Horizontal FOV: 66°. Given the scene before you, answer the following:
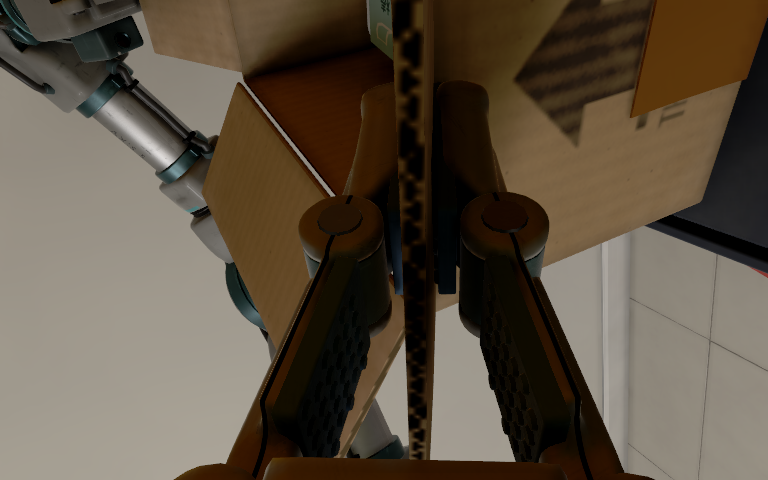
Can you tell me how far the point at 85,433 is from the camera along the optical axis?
1238 millimetres

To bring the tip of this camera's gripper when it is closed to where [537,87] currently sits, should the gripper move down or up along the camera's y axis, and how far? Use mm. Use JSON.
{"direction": "up", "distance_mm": 25}

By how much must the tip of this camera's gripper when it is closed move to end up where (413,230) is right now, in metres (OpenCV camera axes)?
(-0.005, 0.016, -0.050)

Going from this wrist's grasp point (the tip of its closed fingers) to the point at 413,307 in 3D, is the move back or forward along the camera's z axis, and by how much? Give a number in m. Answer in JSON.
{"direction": "back", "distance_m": 0.041}

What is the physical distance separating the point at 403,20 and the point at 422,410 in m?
0.072

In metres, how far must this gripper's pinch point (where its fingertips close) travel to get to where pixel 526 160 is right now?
0.058

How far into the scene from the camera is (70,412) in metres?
1.209

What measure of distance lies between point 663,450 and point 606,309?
0.536 meters

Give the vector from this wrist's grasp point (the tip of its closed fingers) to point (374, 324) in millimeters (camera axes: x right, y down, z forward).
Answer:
(-11, 34, -21)

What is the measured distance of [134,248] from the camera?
3.795 feet

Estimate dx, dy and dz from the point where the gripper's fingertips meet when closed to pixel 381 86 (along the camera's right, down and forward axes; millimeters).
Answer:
(-10, -17, 1)

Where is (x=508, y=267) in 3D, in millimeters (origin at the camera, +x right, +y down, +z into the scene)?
(20, 4, 94)

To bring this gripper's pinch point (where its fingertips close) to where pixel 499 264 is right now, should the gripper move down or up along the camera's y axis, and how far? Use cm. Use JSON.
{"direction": "down", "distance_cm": 2.2}

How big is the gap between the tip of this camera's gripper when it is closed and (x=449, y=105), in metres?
0.014

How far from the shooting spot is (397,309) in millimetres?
208

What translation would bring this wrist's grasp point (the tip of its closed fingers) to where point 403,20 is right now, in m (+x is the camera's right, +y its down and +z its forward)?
(-0.007, -0.007, -0.069)

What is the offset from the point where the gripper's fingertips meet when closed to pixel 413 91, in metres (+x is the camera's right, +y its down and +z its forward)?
(-0.006, 0.000, -0.064)

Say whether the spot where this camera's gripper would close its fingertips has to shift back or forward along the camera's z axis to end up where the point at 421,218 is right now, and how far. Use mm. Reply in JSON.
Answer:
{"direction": "back", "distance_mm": 52}

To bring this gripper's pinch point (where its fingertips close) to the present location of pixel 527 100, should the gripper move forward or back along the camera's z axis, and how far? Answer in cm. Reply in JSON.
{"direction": "forward", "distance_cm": 3.3}
